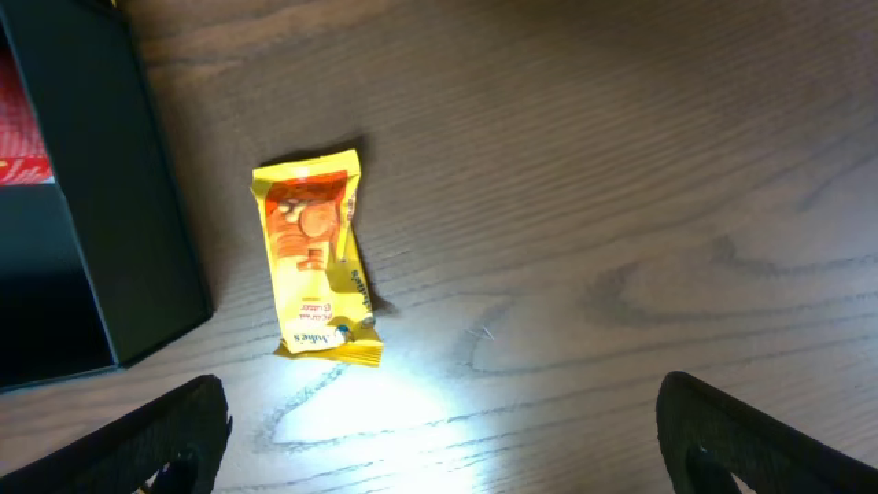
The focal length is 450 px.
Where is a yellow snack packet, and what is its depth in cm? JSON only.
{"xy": [303, 190], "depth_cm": 24.4}
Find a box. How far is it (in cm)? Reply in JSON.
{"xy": [102, 281], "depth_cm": 19.5}
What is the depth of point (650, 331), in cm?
27.4
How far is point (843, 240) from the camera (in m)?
0.264
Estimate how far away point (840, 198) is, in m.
0.260
